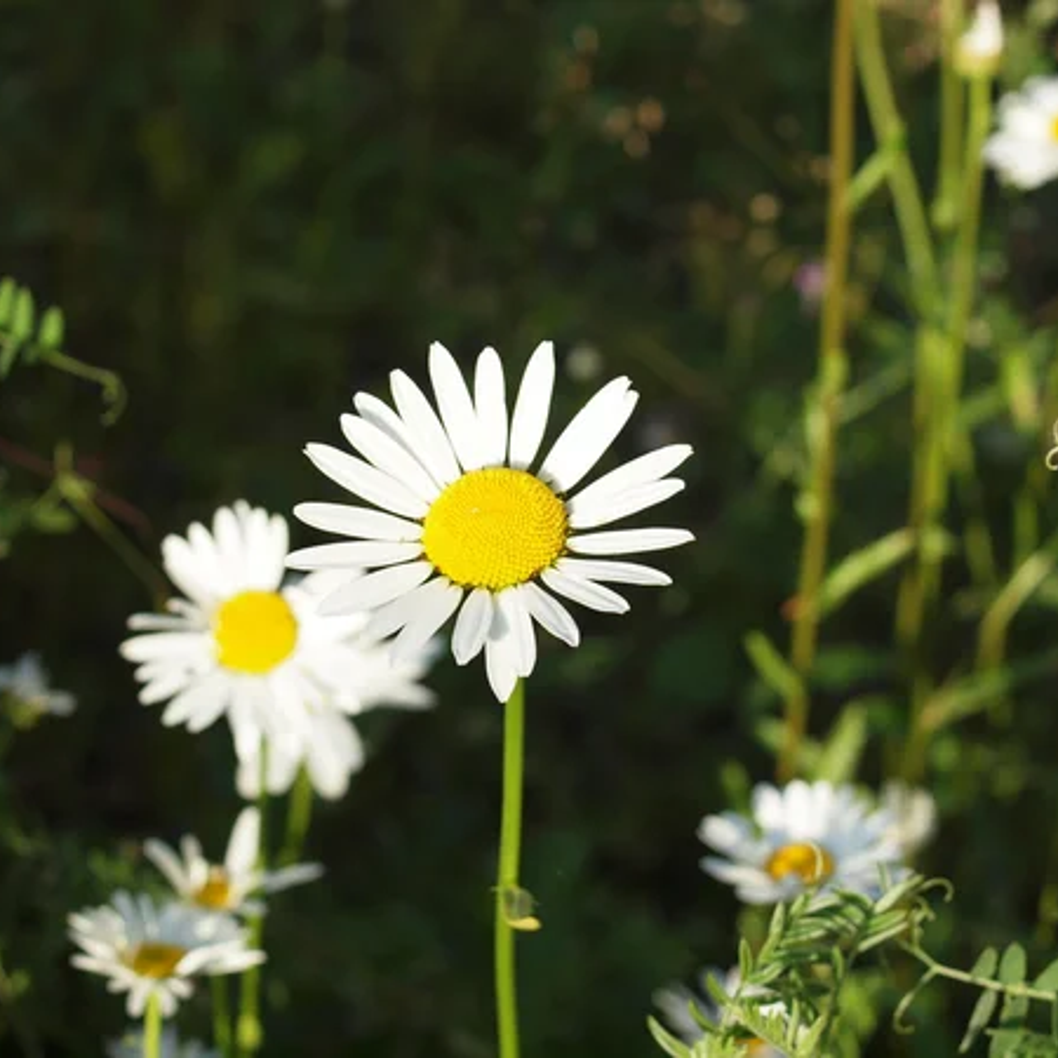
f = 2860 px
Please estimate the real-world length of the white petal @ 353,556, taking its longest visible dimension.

About 16 millimeters.

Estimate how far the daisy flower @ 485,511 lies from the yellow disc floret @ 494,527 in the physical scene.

About 4 millimeters.

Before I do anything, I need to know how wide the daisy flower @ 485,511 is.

About 44 millimeters.

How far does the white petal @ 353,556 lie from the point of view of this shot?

About 330 millimeters.

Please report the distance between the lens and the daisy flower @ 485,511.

About 335 millimeters.

